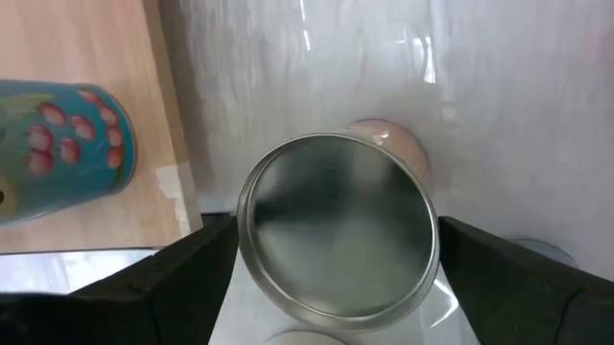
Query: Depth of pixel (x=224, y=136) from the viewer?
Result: 21.2 cm.
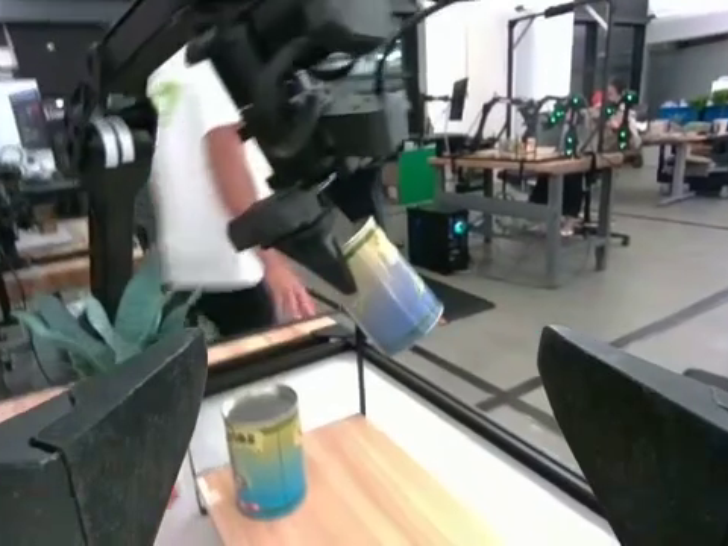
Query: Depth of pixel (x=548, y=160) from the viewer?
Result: 339.3 cm.
